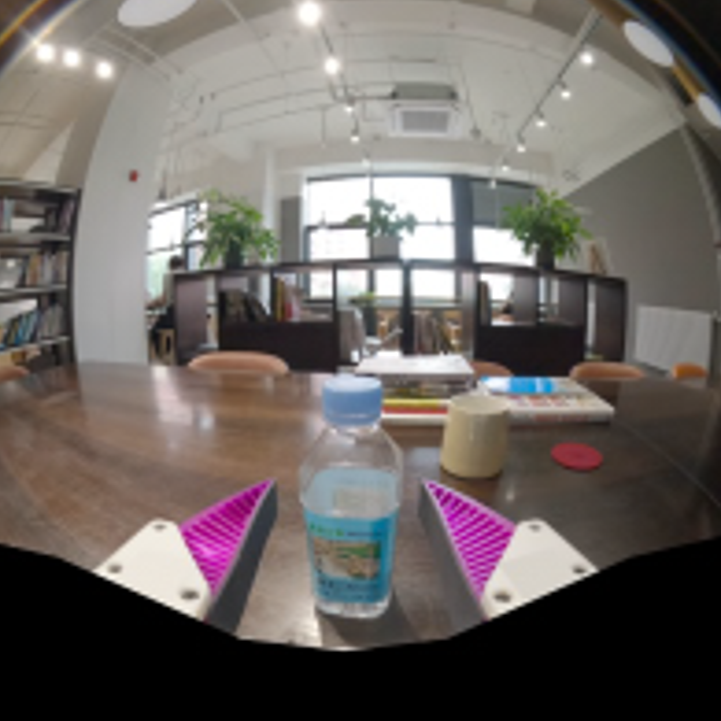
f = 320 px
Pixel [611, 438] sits 42 centimetres from the camera.
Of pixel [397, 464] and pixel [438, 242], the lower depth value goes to pixel [397, 464].
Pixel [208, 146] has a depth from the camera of 473 centimetres.
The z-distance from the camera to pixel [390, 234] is 185 centimetres.
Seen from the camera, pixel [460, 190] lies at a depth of 553 centimetres.
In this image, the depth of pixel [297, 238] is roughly 611 centimetres.
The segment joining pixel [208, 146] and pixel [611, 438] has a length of 696 centimetres.
